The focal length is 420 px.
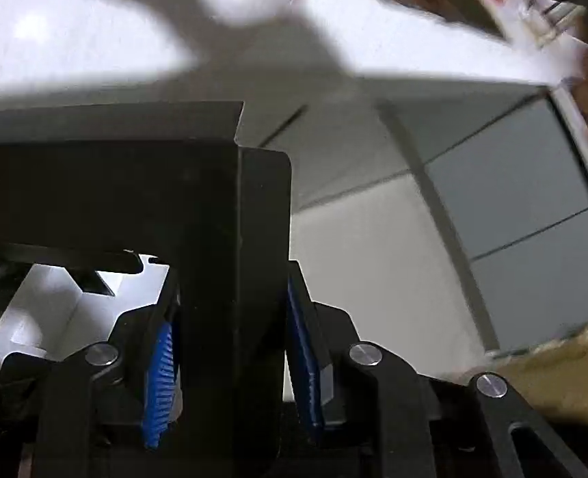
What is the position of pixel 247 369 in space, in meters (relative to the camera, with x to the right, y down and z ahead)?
(-0.011, 0.033, 0.102)

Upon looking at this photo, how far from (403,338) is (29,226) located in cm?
145.0

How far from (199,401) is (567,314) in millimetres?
1758

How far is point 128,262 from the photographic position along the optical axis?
10.0 cm

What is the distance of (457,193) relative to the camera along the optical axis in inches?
63.65

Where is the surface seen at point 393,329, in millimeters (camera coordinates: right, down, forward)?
(345, 315, 1405)

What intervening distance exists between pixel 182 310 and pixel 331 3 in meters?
0.330

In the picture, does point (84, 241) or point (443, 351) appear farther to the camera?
point (443, 351)

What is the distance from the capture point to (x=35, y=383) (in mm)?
65

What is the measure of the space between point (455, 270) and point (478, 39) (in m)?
1.271

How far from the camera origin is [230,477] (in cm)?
10.0

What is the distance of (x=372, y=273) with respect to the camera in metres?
1.417

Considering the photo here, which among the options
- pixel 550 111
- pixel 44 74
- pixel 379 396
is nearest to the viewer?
pixel 379 396

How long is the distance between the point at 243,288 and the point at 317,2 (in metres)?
0.304

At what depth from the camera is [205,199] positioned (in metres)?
0.090

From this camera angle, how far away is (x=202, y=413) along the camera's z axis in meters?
0.100

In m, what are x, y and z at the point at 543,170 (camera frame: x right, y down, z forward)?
(0.909, -0.206, 1.311)

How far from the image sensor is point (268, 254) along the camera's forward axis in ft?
0.335

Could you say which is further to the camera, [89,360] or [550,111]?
[550,111]

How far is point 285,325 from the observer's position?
106mm

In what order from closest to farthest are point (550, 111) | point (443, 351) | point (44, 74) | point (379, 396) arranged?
point (379, 396) → point (44, 74) → point (550, 111) → point (443, 351)

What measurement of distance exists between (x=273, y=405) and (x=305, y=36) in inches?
10.34

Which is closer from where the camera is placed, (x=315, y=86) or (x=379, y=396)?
(x=379, y=396)
